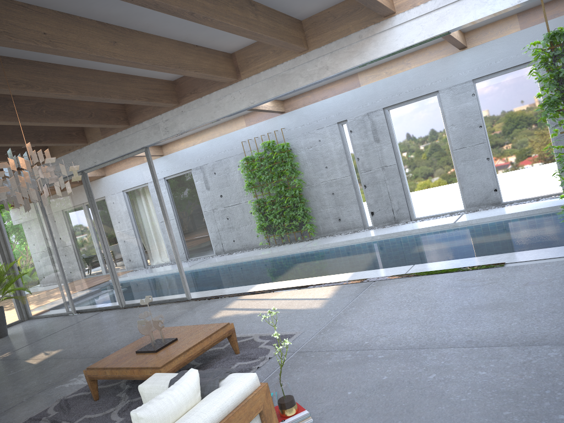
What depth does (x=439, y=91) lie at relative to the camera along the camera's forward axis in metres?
9.63

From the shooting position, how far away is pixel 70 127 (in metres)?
8.58

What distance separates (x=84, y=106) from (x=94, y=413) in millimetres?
4793

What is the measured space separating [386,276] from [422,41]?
2.98 metres

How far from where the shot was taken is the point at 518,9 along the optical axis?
856 centimetres

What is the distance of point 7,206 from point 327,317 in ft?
11.1

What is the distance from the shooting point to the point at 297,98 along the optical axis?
11373 millimetres

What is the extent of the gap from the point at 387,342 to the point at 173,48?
4.16 m

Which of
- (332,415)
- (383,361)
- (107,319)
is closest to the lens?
(332,415)

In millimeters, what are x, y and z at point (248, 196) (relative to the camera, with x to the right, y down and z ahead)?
(-870, -389, 12542)

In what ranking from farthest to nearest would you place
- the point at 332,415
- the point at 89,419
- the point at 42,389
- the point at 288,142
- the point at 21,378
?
the point at 288,142 → the point at 21,378 → the point at 42,389 → the point at 89,419 → the point at 332,415

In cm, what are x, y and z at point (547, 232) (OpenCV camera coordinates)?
(374, 29, 688)

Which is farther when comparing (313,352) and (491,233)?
(491,233)

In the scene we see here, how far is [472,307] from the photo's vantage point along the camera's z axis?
4.62 m

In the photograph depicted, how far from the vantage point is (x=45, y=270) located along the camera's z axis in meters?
10.5

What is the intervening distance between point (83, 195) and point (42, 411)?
5303mm

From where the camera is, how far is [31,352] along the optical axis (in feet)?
25.5

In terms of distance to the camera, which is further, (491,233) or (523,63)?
(523,63)

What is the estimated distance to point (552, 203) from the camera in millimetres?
8381

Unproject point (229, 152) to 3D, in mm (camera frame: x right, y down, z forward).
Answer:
(-1339, -1509, 12566)

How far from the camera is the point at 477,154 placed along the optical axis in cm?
949

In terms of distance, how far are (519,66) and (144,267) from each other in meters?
7.75
